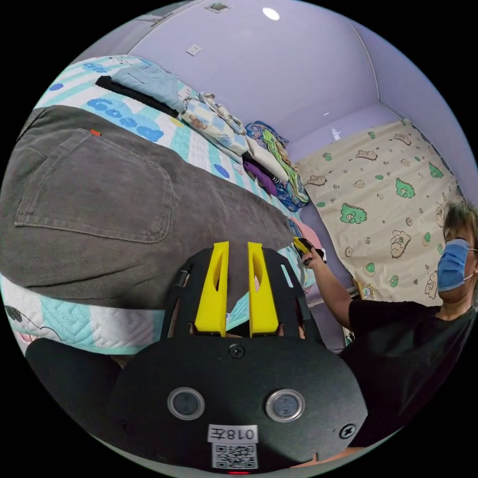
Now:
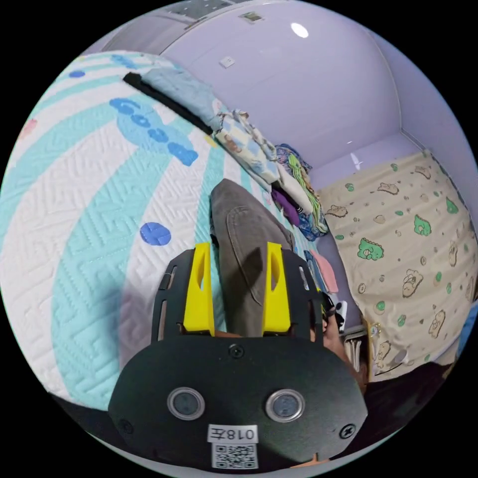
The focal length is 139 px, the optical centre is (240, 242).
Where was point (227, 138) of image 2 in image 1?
[192, 118]
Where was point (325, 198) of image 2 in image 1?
[303, 169]
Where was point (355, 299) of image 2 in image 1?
[343, 262]
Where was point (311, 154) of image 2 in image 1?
[287, 128]
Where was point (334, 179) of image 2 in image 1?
[312, 150]
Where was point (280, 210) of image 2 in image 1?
[254, 180]
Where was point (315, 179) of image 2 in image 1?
[293, 152]
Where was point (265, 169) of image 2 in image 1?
[233, 141]
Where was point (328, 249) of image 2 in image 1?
[311, 218]
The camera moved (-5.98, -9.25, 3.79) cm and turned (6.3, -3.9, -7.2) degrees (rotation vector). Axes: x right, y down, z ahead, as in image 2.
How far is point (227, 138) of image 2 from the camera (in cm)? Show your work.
Same point in image 1: (192, 118)
Lens distortion: too large to triangulate
Depth by eye ≈ 49.3 cm
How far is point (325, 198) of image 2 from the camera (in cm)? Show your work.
Same point in image 1: (303, 169)
Lens distortion: too large to triangulate
Depth by eye ≈ 161.0 cm
